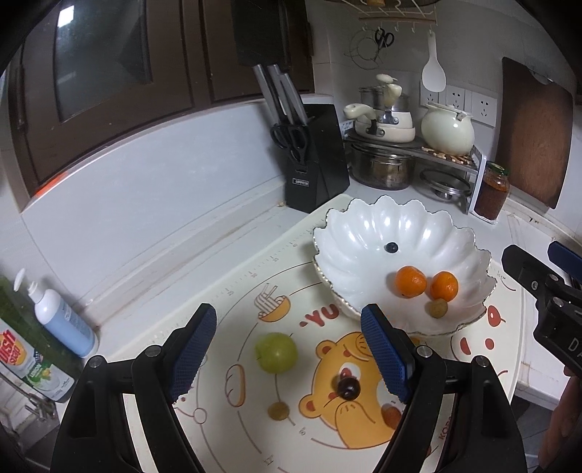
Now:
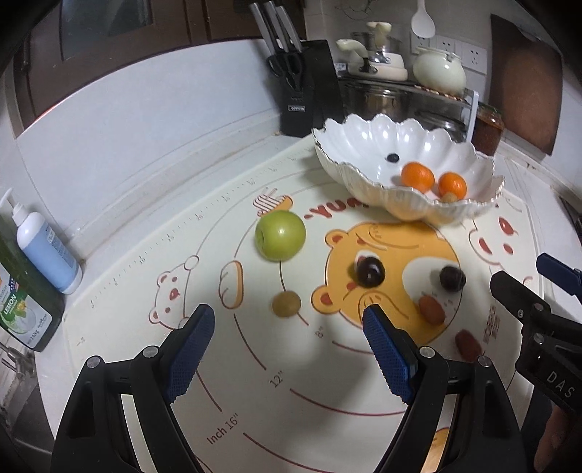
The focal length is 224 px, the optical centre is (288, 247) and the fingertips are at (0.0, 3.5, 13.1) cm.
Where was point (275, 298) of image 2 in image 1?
[270, 407]
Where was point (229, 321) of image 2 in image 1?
[234, 415]
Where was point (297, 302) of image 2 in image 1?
[286, 412]
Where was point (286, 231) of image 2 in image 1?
[281, 354]
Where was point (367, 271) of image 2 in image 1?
[345, 390]
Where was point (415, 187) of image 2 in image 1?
[407, 295]
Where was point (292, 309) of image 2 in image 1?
[283, 416]
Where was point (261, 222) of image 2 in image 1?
[260, 337]
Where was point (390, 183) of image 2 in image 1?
[384, 285]
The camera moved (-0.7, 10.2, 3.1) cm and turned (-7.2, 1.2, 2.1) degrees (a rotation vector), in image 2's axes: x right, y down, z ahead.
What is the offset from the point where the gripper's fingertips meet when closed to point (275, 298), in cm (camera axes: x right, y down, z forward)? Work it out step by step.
Same point in image 1: (270, 407)
Lens distortion: too large to triangulate
Estimated depth ≈ 17.7 cm
Right of the camera = (x - centre x) × depth / focal length = (275 - 288) × 17.7 / 224 = -1.0 cm
Down from the camera = (y - centre y) × depth / focal length = (298 - 247) × 17.7 / 224 = 4.0 cm
Offset = (right, down, depth) - fingertips = (-1.0, 4.0, 17.7) - (0.0, 3.5, 13.1) = (-1.0, 0.5, 4.6) cm
Between the fingers? no
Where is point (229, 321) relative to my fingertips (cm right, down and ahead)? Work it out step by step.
Same point in image 1: (234, 415)
Lens distortion: too large to triangulate
Estimated depth ≈ 18.4 cm
Right of the camera ≈ -5.2 cm
Down from the camera ≈ 6.5 cm
Offset = (right, down, depth) - fingertips = (-5.2, 6.5, 18.4) - (0.0, 3.5, 13.1) = (-5.2, 3.0, 5.3) cm
Between the fingers? no
